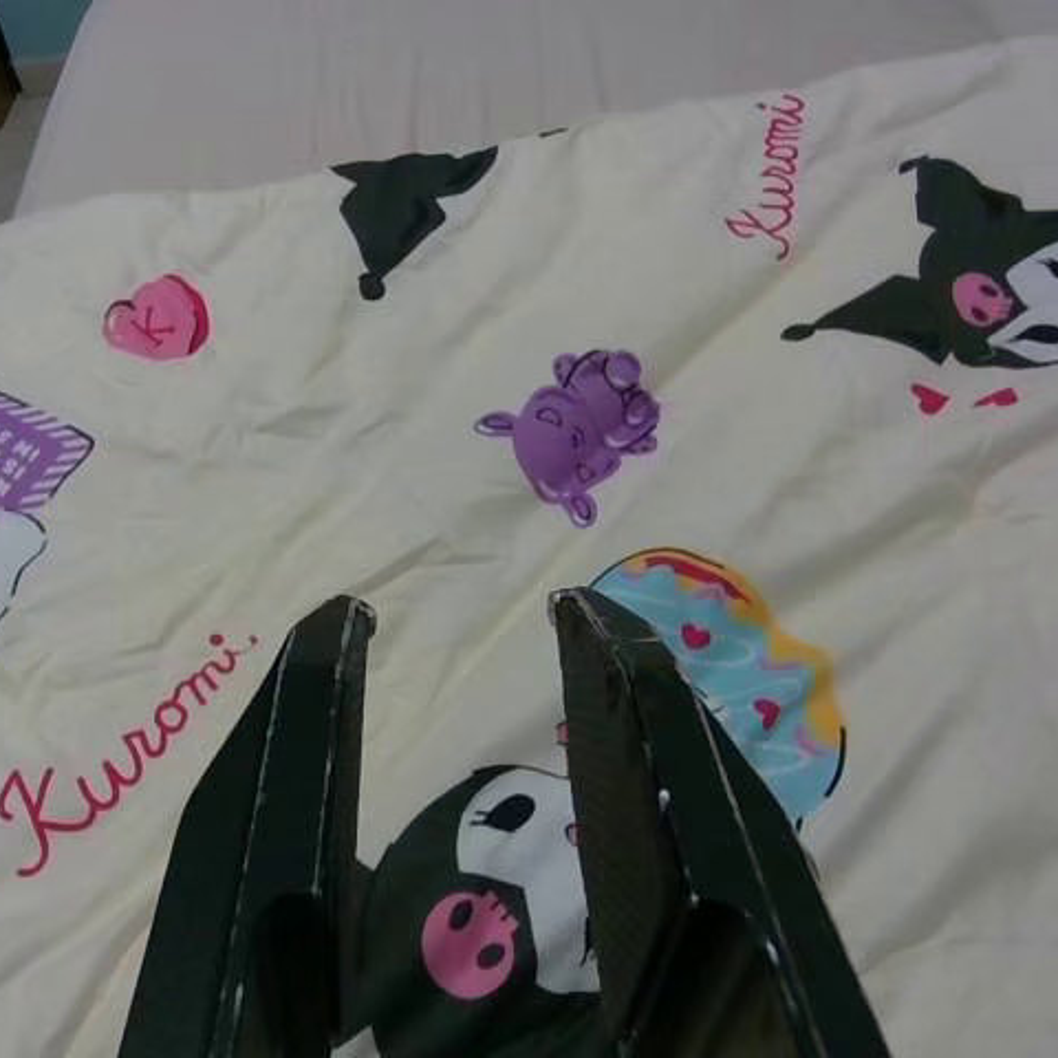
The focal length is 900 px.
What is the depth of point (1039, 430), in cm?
46.7
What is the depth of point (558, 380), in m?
0.53
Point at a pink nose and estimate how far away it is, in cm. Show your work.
Position in the image: (977, 296)
Edges: (958, 278), (1000, 320)
Size in the image = √((1000 - 958)² + (320 - 278)²) = 59 px
True size ≈ 3.6 cm
Depth = focal length · true size / size in the image = 900 · 3.6 / 59 = 54.9 cm
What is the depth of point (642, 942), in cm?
7.6
